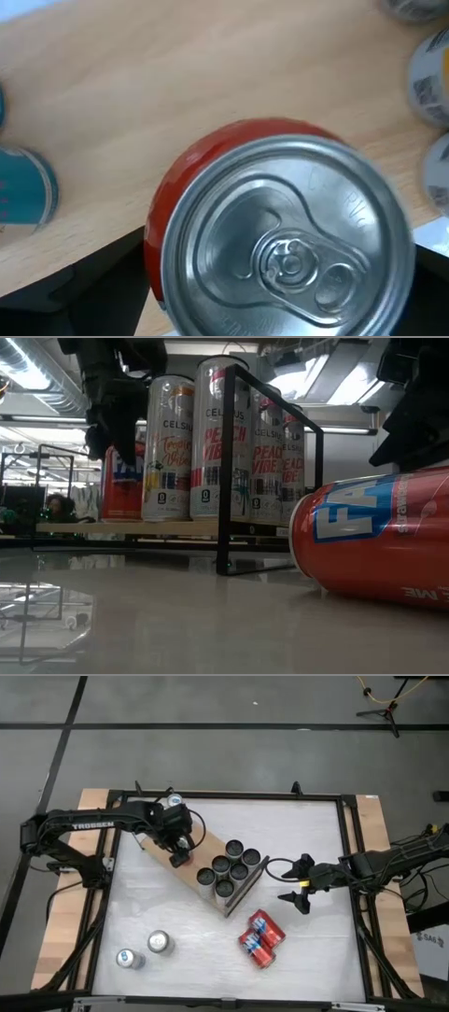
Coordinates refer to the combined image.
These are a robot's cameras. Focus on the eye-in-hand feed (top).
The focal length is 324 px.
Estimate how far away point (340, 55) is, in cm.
18.8
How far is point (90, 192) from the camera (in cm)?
17.9
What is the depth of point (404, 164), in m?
0.20
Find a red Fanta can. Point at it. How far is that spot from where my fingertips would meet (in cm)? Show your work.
Where the fingertips would meet: pixel (254, 238), depth ≈ 11.0 cm
Red Fanta can: pixel (279, 234), depth ≈ 7.2 cm
Forward = object depth - fingertip depth = 7.2 - 11.0 = -3.8 cm
Right of the fingertips ≈ 0.2 cm
Down from the fingertips ≈ -0.7 cm
Distance = √(forward² + right² + down²) = √((-3.8)² + 0.2² + (-0.7)²) = 3.9 cm
